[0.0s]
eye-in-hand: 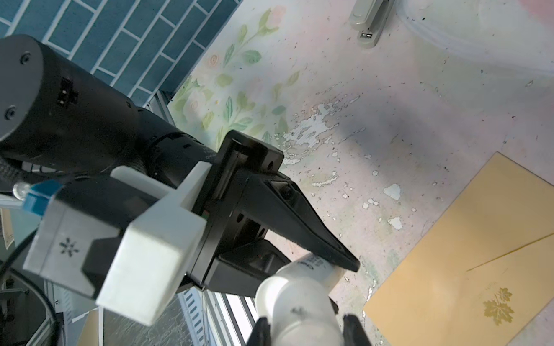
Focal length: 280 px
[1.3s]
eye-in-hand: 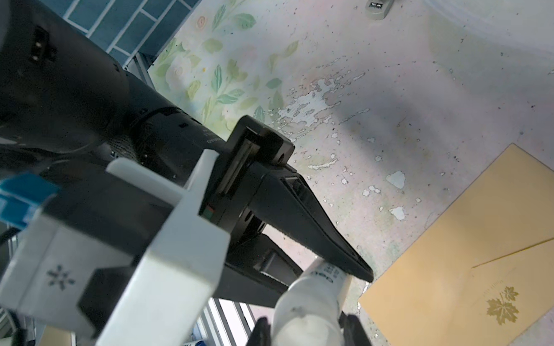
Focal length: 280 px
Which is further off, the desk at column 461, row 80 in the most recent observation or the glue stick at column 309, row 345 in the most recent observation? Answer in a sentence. It would be the desk.
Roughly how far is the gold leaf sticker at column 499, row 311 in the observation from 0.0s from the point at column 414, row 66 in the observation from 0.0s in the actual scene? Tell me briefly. 0.273 meters
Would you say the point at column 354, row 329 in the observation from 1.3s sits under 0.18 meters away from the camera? Yes
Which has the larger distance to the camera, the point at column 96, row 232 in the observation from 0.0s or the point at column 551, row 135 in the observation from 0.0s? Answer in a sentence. The point at column 551, row 135 in the observation from 0.0s is the farther one.
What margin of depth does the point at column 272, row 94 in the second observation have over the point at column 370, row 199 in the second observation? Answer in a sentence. It's 0.103 meters deeper.
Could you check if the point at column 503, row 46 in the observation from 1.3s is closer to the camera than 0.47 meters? Yes
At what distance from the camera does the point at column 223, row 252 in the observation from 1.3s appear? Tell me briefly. 0.090 meters.
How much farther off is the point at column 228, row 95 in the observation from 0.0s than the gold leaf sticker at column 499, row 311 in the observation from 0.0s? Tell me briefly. Looks like 0.299 meters.
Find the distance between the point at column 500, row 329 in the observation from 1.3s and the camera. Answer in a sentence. The camera is 0.242 meters from the point at column 500, row 329 in the observation from 1.3s.
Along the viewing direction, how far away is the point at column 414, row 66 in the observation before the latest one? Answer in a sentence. Its depth is about 0.349 meters.
